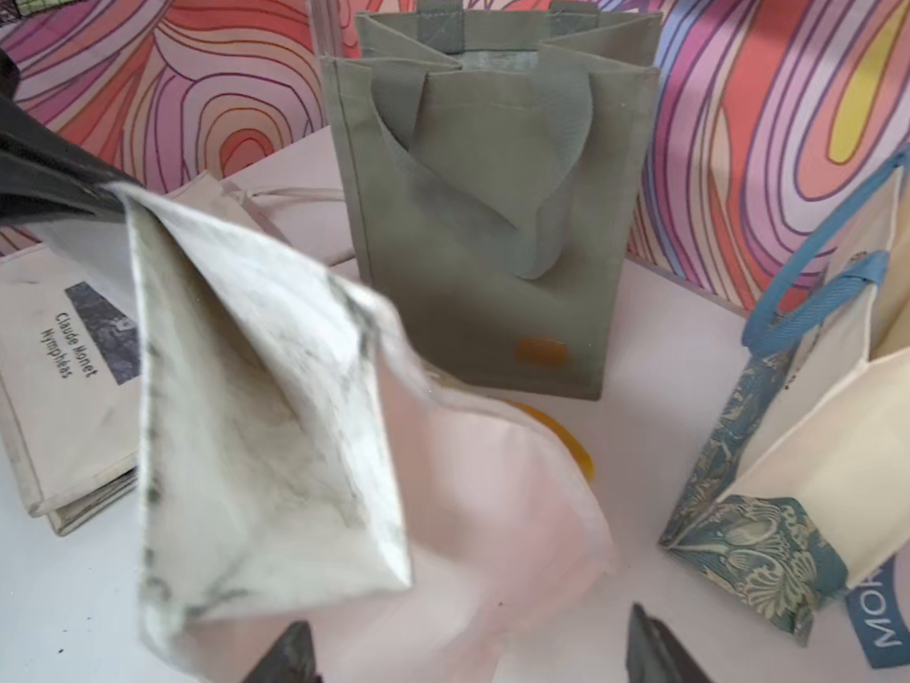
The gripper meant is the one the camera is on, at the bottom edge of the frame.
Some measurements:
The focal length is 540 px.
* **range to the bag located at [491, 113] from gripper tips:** 377mm
